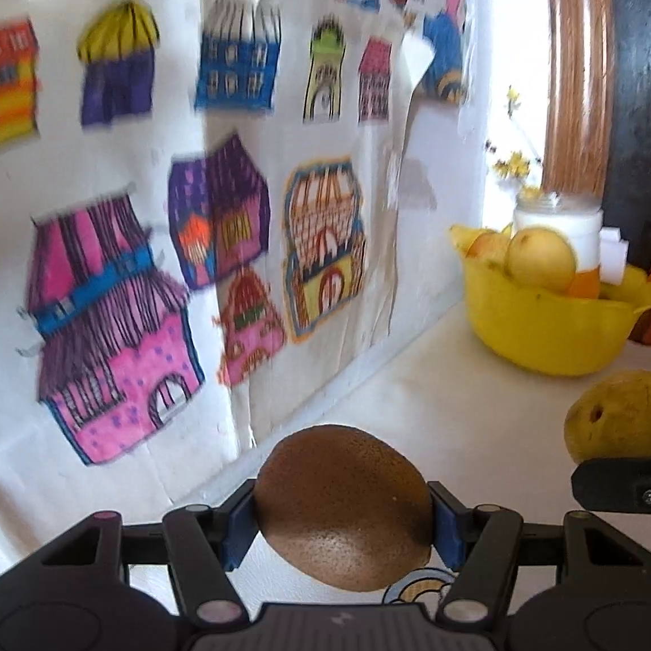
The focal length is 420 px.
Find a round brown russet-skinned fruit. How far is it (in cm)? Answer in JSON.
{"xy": [343, 505], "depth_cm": 11.4}
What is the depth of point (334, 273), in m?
0.262
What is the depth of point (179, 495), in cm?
20.7
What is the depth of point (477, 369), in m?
0.368
